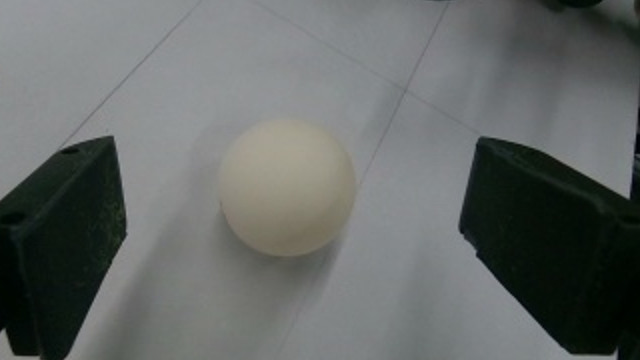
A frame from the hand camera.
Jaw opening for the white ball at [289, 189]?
38mm
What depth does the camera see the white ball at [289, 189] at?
110mm
